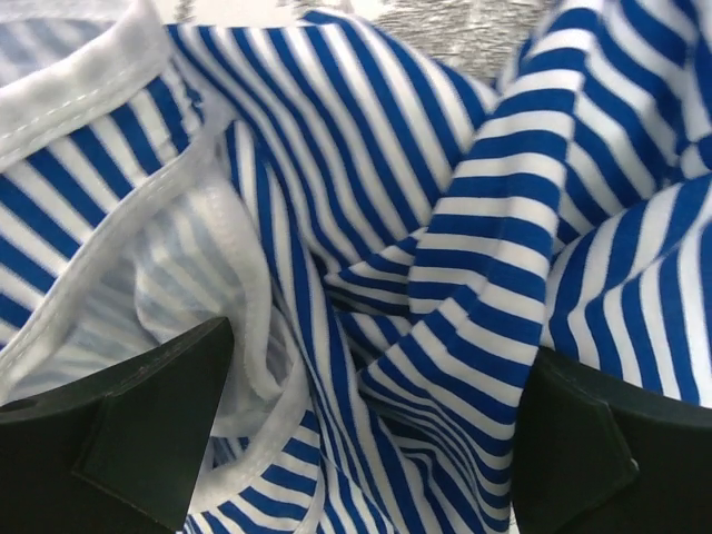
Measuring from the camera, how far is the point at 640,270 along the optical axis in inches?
3.99

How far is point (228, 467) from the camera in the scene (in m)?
0.128

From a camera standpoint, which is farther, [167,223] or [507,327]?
[167,223]

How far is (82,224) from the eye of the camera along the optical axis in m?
0.113

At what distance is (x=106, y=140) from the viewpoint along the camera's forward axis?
10.9 cm

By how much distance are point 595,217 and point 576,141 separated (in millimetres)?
22

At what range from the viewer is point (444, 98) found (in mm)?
116

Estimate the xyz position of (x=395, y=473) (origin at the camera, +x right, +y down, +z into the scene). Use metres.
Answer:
(0.011, 0.058, 0.124)

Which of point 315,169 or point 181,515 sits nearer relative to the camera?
point 181,515

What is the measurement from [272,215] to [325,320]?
0.035 meters

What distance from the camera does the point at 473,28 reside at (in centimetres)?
13.6

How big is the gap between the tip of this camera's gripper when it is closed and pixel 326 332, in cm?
2.4

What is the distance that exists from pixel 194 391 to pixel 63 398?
0.038 m

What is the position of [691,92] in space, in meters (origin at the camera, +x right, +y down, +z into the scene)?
(0.084, -0.045, 0.108)

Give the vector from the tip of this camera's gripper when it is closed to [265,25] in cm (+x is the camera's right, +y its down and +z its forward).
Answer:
(-3.1, -10.8, 0.6)

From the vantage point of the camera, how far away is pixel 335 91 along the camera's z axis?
0.119 metres

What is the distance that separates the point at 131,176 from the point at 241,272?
0.124 ft

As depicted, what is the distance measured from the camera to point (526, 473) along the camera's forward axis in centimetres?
10.4

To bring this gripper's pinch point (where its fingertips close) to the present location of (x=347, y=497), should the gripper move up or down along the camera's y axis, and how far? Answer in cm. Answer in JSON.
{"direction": "down", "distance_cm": 5.2}

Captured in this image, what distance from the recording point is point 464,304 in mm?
105

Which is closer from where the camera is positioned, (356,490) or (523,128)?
(523,128)

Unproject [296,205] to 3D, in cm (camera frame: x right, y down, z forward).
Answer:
(-1.8, -2.0, 13.4)

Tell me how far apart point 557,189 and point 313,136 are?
0.068 m

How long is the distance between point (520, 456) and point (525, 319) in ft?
0.121

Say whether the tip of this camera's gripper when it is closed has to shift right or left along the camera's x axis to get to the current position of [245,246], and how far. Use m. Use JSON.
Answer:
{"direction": "left", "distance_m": 0.030}
